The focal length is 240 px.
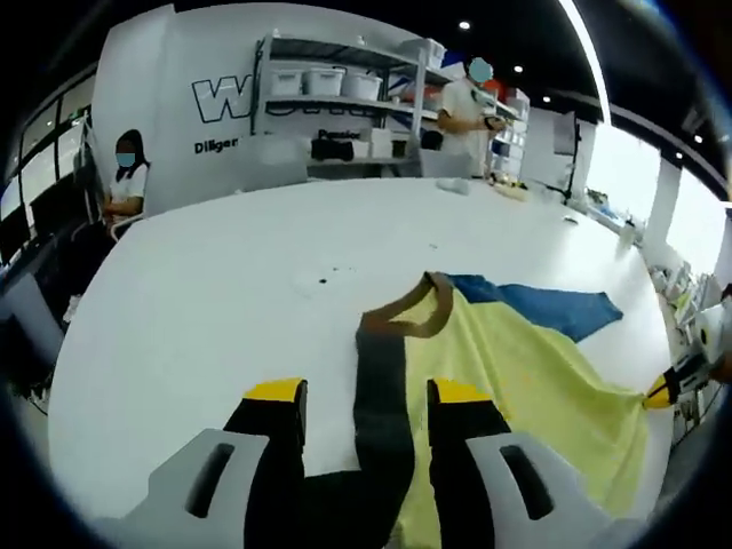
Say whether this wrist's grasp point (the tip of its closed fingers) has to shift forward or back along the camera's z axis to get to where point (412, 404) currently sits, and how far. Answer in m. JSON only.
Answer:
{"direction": "forward", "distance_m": 0.045}

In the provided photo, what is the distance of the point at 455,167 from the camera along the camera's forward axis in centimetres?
127.4

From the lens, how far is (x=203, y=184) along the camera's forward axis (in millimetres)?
1738

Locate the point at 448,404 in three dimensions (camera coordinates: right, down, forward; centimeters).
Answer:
(2.8, 4.7, 7.7)

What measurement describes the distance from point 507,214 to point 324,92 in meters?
1.64

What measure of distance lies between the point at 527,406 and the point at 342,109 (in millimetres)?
2787

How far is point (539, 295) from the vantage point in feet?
1.05

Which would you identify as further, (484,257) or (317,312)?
(484,257)

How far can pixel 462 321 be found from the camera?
244 mm

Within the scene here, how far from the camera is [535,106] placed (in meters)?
3.35

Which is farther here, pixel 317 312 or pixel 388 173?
pixel 388 173

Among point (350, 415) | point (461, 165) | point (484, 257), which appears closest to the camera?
point (350, 415)

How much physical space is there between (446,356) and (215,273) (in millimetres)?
332

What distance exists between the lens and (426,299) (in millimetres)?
292

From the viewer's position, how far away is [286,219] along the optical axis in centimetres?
51.1

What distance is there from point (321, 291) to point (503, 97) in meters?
4.94

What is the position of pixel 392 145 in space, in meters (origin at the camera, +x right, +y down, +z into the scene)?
(0.220, -1.316, 2.231)

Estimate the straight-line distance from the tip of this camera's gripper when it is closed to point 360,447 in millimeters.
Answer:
60

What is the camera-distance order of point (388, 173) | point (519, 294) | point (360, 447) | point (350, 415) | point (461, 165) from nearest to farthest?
point (360, 447)
point (350, 415)
point (519, 294)
point (461, 165)
point (388, 173)

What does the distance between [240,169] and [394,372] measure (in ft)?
5.51

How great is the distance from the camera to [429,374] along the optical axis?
194 mm

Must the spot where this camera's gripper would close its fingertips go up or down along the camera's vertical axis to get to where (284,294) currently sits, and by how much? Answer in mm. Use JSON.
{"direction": "up", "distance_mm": 26}

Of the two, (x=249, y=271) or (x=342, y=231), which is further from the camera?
(x=342, y=231)

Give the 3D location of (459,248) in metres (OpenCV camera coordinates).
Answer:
(0.170, -0.050, 0.448)

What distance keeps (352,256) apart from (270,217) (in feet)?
0.85

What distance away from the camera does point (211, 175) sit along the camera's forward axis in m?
1.75

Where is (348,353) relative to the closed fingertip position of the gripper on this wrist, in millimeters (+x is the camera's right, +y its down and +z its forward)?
(-20, 26, 101)
